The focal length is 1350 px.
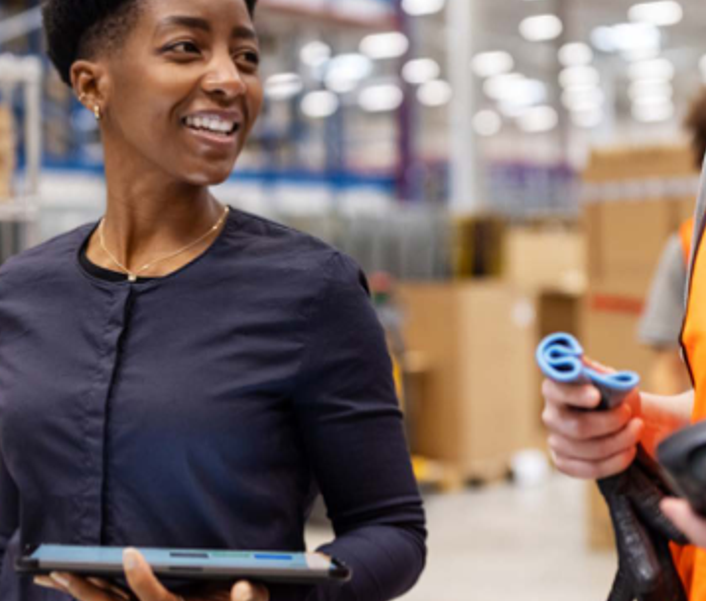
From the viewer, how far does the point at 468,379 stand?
9464 millimetres

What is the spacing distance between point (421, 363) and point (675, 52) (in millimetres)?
22397

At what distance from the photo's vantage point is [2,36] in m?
11.3

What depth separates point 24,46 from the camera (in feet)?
39.4

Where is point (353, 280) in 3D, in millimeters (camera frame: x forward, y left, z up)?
(1674, -2, 25)

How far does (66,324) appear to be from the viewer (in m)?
1.75

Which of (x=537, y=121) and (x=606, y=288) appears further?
(x=537, y=121)

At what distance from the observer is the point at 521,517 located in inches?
335

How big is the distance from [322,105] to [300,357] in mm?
24968

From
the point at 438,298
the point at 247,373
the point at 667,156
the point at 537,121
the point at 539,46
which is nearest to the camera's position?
the point at 247,373

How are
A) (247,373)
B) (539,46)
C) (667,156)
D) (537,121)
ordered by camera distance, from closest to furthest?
(247,373), (667,156), (539,46), (537,121)

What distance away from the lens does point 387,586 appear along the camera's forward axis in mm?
1598

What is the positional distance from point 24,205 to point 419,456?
18.9 ft

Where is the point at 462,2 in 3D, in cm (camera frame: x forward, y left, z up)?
(1458, -119, 326)

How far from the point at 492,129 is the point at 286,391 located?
110 feet

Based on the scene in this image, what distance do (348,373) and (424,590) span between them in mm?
5340

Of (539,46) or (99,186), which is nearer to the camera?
(99,186)

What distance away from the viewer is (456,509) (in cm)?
880

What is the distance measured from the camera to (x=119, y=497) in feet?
5.37

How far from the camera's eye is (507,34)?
94.9 ft

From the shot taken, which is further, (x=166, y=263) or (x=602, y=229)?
(x=602, y=229)

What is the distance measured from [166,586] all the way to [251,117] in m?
0.64

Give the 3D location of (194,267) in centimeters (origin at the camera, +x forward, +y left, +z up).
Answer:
(170, 20, 4)
